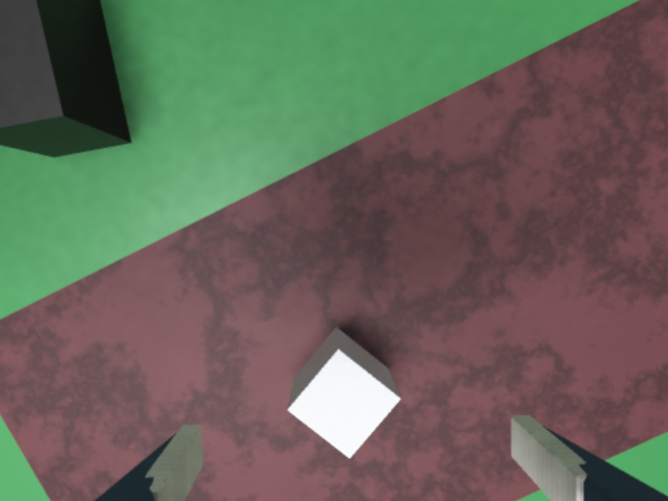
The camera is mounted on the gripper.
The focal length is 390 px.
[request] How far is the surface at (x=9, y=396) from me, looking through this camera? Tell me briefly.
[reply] Roughly 24.2 cm from the viewpoint.
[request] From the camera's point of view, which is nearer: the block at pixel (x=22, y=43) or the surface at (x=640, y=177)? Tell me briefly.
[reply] The block at pixel (x=22, y=43), I think.
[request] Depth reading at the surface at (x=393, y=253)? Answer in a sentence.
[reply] I'd say 24.0 cm.
